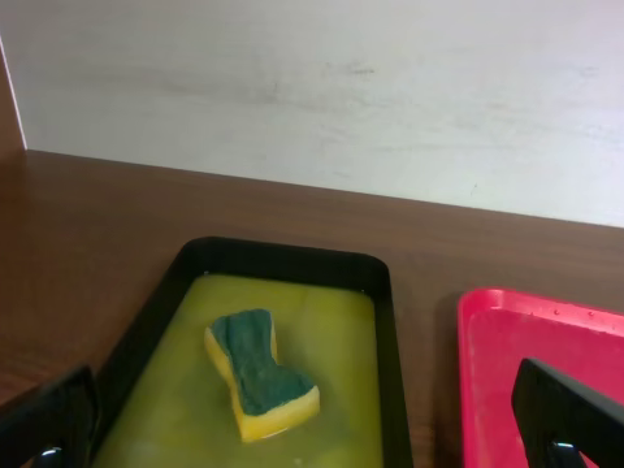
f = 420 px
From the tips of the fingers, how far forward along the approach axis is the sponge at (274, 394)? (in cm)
12.1
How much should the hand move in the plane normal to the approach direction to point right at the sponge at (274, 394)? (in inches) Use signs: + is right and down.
-0.8, 5.2
